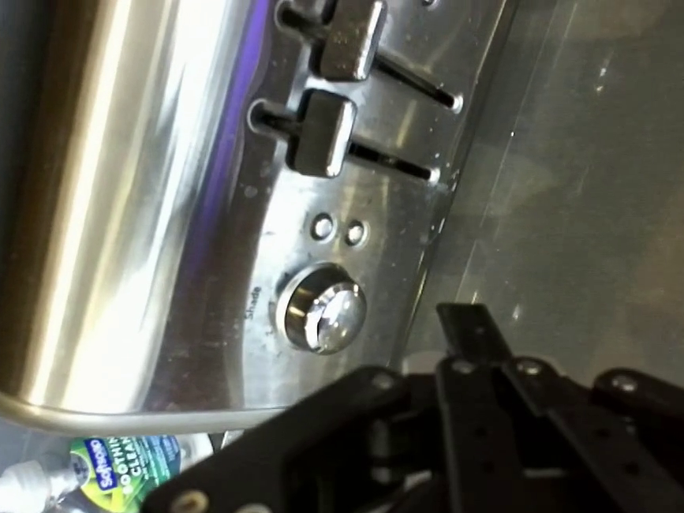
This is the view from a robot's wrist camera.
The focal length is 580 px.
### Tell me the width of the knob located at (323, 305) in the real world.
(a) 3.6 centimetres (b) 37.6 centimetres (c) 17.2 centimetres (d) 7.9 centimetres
a

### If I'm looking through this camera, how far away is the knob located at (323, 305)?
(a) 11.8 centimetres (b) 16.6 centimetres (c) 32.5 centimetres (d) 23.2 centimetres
d

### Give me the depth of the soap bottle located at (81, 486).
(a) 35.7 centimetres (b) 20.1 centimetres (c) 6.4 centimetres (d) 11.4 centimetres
a

